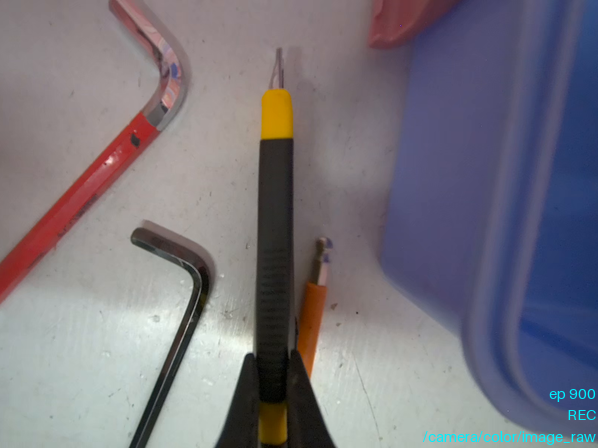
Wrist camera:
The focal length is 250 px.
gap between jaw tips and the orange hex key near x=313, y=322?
3.7 centimeters
